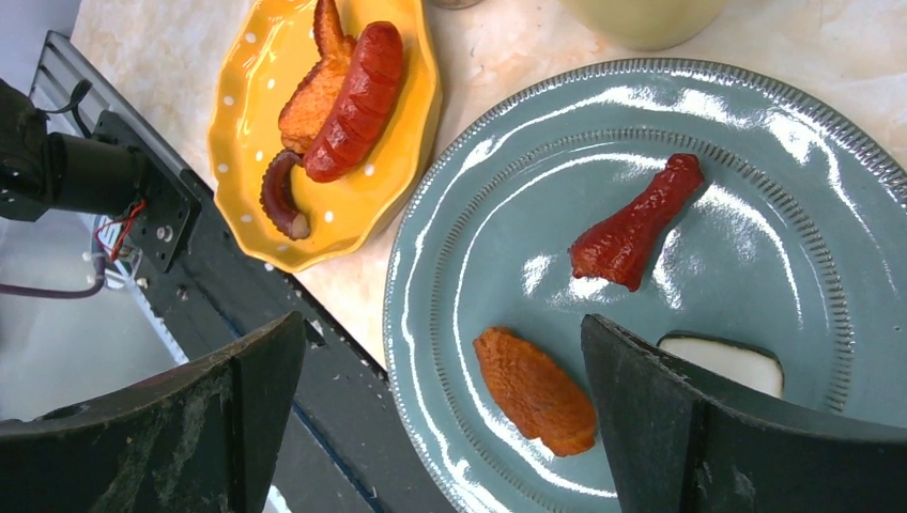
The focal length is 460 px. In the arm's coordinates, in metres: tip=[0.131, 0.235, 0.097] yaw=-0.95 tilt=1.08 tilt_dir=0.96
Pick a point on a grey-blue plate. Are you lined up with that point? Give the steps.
Grey-blue plate: pixel (775, 275)
Spot straight below the gripper: (533, 320)
Error right in the image: about 0.096 m
Error up in the image: about 0.017 m
Image right, in the arm's axes = (cos(yaw), sin(yaw)) = (cos(-0.95), sin(-0.95)) = (0.582, -0.813)
Image up, in the arm's axes = (-sin(yaw), cos(yaw)) = (0.813, 0.582)
Move = error right * image right + error up * image up = 0.096 * (0.582, -0.813) + 0.017 * (0.813, 0.582) = (0.070, -0.068) m
Target = tip + move = (0.131, 0.235) + (0.070, -0.068) = (0.201, 0.167) m
Length of the move = sqrt(0.070^2 + (-0.068)^2) = 0.098 m
Lined up (within 0.02 m)? 0.098 >= 0.02, so no
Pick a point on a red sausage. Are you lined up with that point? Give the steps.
Red sausage: pixel (348, 136)
Spot straight below the gripper: (533, 320)
Error right in the image: about -0.094 m
Error up in the image: about 0.098 m
Image right, in the arm's axes = (cos(yaw), sin(yaw)) = (cos(-0.95), sin(-0.95)) = (0.582, -0.813)
Image up, in the arm's axes = (-sin(yaw), cos(yaw)) = (0.813, 0.582)
Move = error right * image right + error up * image up = -0.094 * (0.582, -0.813) + 0.098 * (0.813, 0.582) = (0.025, 0.133) m
Target = tip + move = (0.131, 0.235) + (0.025, 0.133) = (0.156, 0.368) m
Length of the move = sqrt(0.025^2 + 0.133^2) = 0.135 m
Lined up (within 0.02 m)? 0.135 >= 0.02, so no
